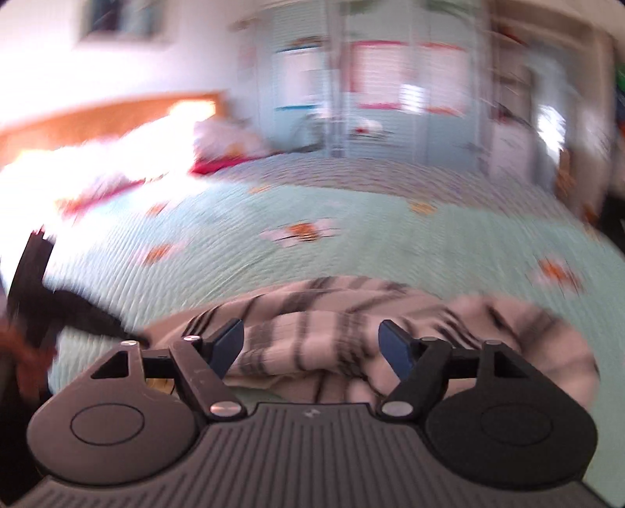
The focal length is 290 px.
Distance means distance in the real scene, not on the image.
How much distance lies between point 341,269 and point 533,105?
10.481 feet

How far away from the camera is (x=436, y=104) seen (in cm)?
201.3

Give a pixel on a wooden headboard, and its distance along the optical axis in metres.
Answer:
(109, 117), 1.185 metres

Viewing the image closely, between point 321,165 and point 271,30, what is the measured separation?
6.409 ft

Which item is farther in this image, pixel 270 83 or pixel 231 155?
pixel 270 83

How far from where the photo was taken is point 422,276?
0.463 metres

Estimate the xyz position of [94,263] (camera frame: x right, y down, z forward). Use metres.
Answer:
(-0.512, 0.021, 0.541)

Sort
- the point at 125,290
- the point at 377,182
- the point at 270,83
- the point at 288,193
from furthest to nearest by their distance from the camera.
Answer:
the point at 270,83 > the point at 377,182 > the point at 288,193 > the point at 125,290

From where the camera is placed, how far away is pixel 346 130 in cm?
243.1

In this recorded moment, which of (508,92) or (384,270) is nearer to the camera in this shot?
(384,270)

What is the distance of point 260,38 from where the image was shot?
7.388 ft

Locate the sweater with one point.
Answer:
(340, 336)

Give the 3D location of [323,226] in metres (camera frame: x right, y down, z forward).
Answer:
(0.023, -0.066, 0.686)

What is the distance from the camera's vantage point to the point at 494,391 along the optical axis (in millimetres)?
55

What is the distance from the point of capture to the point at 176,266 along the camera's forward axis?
52.3cm

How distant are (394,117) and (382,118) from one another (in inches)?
4.33

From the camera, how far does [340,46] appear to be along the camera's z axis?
2.089 metres

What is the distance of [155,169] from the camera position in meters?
1.168

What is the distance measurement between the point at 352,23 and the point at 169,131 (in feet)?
6.228
